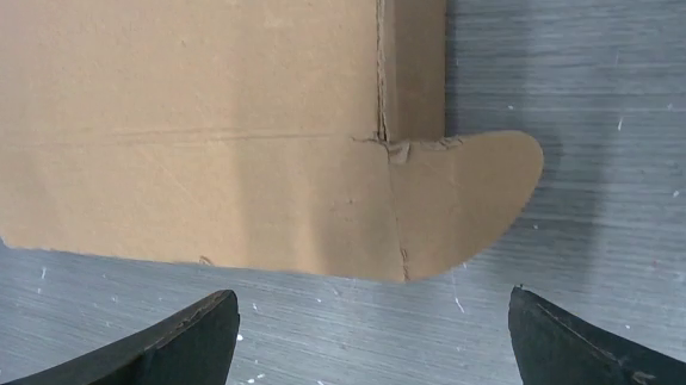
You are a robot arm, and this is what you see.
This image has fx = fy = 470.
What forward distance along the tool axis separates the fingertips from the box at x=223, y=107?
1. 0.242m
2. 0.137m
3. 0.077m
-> 3
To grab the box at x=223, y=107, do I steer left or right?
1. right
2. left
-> 2
